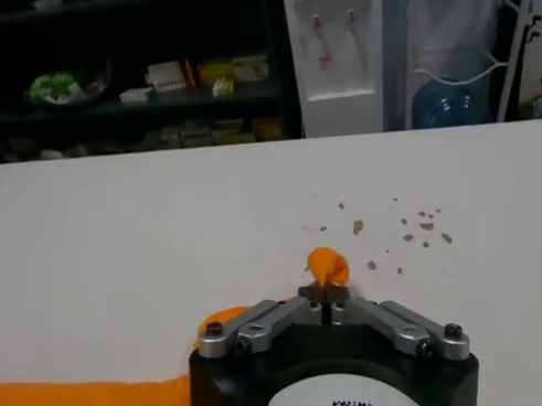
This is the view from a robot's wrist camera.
estimated 3D distance, pixel 38,340 to pixel 60,246:
0.1 m
lens-to-pixel 519,281 distance:
0.2 m
distance from camera to pixel 38,340:
0.3 m
depth to pixel 449,83:
1.3 m
pixel 358,65 depth from viewpoint:
1.2 m
